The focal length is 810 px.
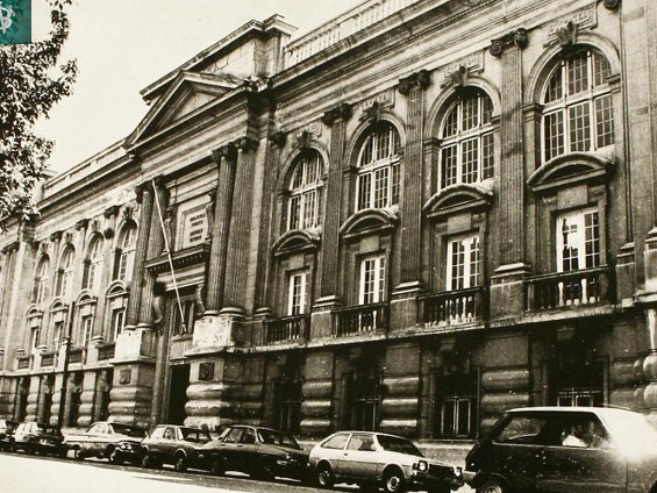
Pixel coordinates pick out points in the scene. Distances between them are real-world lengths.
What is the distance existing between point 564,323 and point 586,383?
4.76ft

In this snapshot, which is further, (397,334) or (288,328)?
(288,328)

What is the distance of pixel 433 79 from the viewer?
24393mm

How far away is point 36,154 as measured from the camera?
1844 cm

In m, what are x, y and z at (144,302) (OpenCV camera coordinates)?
(-7.72, 2.37, 34.22)

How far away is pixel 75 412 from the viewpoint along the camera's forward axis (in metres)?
39.8

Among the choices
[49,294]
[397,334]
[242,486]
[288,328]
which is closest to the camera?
[242,486]

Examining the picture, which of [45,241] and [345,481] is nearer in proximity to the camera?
[345,481]

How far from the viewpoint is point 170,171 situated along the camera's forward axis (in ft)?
113

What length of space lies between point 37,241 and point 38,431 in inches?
727

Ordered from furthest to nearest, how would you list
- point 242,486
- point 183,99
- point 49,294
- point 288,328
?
point 49,294
point 183,99
point 288,328
point 242,486

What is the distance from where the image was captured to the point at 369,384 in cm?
2419

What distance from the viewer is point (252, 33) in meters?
30.8

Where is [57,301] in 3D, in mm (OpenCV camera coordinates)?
(-14582, 2971, 43862)

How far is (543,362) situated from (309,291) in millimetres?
9853

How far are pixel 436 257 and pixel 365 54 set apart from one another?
758cm

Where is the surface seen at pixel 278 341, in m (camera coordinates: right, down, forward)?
(-1.68, 3.18, 27.30)

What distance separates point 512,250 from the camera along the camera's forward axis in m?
20.7

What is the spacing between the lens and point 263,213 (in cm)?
2943

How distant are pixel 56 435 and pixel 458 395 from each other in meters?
17.2

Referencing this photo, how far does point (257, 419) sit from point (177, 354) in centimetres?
604

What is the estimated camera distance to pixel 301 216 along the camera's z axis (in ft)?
93.7
